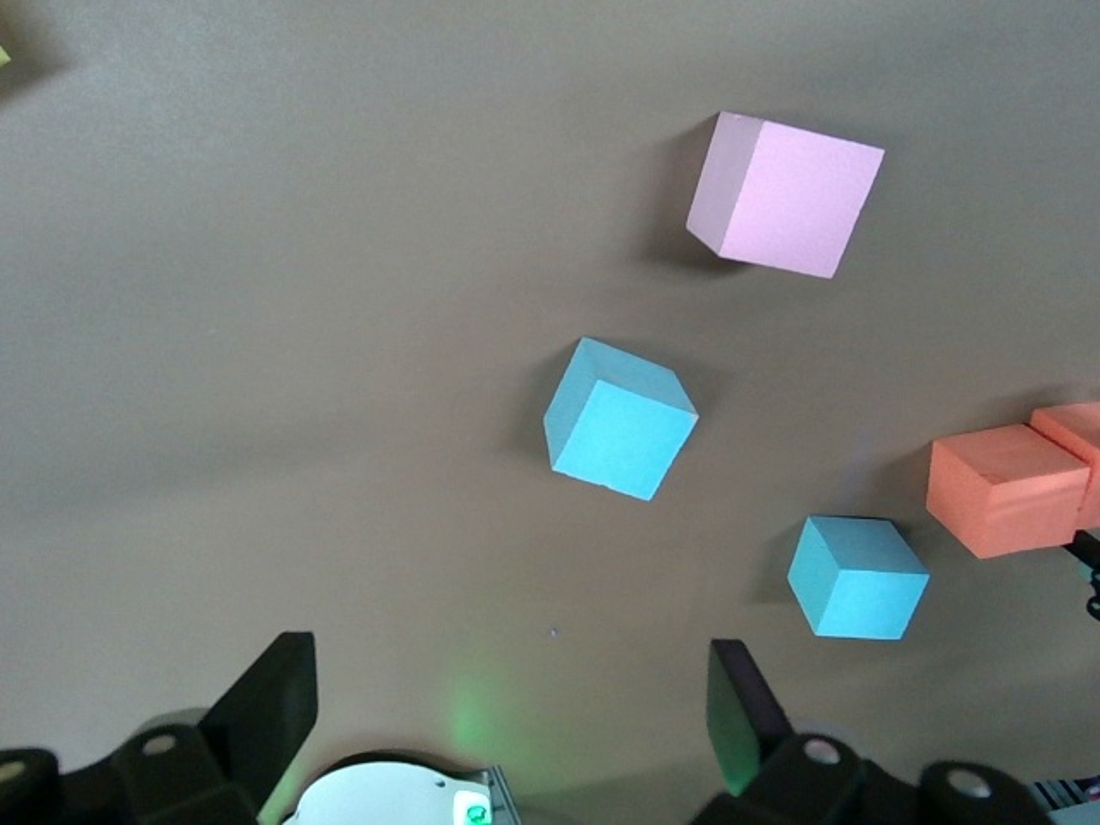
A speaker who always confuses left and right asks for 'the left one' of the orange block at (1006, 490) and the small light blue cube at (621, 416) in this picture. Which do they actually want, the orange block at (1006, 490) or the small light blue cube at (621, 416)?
the orange block
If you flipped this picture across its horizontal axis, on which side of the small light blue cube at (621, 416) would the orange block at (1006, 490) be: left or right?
right
